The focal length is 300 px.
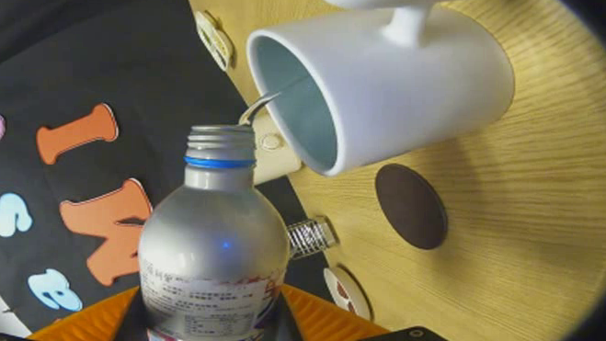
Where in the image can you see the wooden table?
(521, 245)

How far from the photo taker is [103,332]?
74 millimetres

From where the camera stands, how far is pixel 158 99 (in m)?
0.753

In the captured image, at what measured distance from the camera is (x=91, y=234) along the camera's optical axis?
2.326ft

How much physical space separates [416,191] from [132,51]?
33.69 inches

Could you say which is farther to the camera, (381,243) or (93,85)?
(93,85)

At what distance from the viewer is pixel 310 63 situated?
0.090m

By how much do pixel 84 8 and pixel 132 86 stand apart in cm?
36.9

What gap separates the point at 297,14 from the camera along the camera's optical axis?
249 millimetres

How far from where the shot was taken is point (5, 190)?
610mm

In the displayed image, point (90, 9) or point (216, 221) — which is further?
point (90, 9)

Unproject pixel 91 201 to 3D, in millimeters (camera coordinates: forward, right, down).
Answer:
(708, -601, 103)

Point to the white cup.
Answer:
(383, 85)

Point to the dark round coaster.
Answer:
(411,205)

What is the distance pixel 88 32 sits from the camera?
25.99 inches

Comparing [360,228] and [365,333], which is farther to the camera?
[360,228]

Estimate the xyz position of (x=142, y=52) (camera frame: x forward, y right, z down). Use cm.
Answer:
(72.4, -43.5, -40.8)

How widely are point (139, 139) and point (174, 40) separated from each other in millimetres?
356

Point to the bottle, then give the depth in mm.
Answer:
(212,245), 94 mm

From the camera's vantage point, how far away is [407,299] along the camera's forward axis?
32.2 cm

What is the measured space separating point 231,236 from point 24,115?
99.9 centimetres
